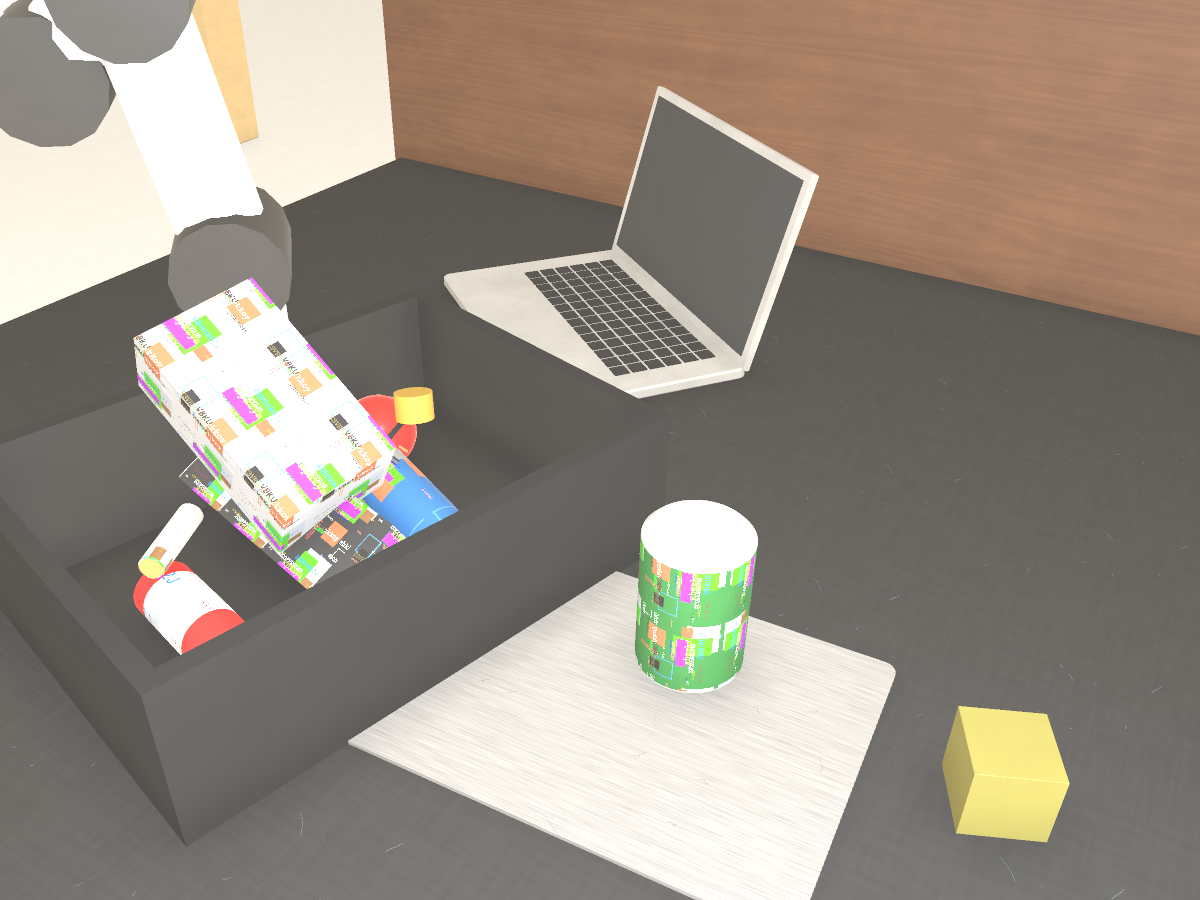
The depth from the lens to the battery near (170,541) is 74 centimeters.
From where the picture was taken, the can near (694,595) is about 66 centimeters away.
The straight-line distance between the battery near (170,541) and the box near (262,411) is 13 centimeters.
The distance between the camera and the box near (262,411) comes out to 69 centimeters.
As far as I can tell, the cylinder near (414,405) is 82 centimeters from the camera.
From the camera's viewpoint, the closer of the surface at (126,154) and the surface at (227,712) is the surface at (227,712).
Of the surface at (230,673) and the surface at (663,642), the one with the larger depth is the surface at (663,642).
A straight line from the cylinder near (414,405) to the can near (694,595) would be 28 centimeters long.
